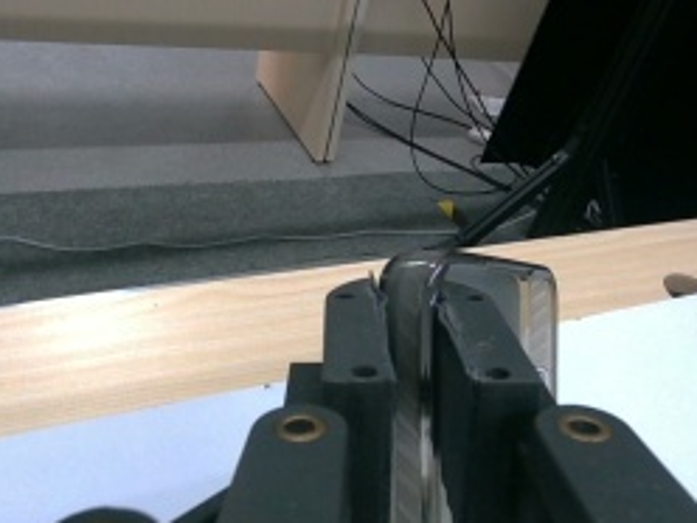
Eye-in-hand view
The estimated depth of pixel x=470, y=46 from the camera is 174.5 centimeters.
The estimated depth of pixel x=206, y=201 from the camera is 158.6 centimeters.
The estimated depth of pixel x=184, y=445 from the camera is 24.7 centimeters.
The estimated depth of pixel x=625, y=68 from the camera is 134.8 centimeters.
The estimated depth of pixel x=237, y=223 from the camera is 153.9 centimeters.
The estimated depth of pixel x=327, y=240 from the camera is 155.8 centimeters.
